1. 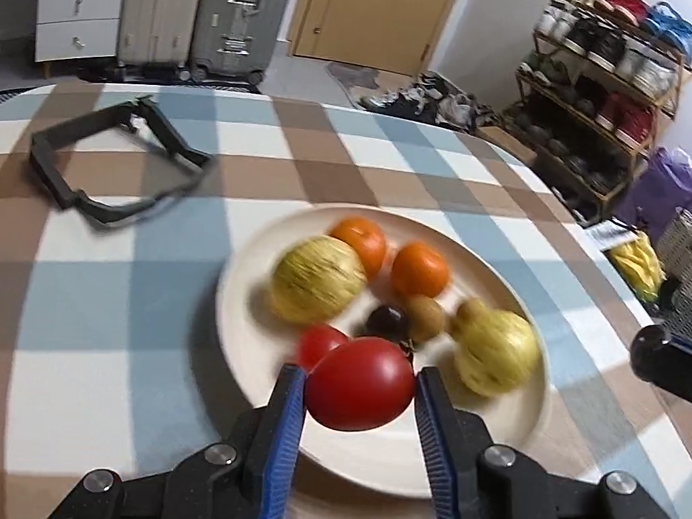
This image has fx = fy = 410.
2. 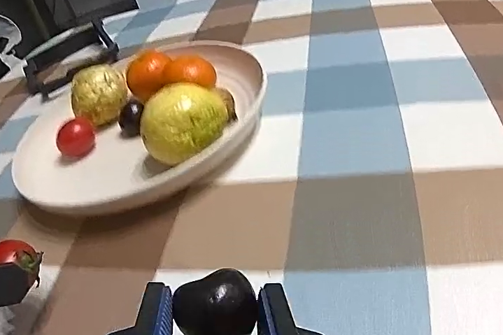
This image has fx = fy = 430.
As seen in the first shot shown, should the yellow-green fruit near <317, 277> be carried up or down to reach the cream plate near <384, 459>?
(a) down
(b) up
(a) down
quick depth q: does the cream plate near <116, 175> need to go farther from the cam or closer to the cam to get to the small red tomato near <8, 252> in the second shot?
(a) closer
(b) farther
(a) closer
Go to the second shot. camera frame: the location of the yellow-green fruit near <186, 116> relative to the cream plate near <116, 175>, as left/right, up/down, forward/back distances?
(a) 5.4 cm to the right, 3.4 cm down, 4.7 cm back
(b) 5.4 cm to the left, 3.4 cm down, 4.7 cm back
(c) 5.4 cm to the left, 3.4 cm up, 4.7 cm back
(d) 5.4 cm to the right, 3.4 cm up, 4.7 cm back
(d) 5.4 cm to the right, 3.4 cm up, 4.7 cm back
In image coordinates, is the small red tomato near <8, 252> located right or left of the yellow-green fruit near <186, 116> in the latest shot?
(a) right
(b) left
(b) left
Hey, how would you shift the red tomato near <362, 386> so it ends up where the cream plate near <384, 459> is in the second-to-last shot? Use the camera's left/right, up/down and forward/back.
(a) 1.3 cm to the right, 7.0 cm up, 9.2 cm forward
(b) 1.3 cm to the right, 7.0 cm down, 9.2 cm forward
(b) 1.3 cm to the right, 7.0 cm down, 9.2 cm forward
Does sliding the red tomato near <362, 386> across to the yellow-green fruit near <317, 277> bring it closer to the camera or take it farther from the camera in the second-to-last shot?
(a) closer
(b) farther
(b) farther
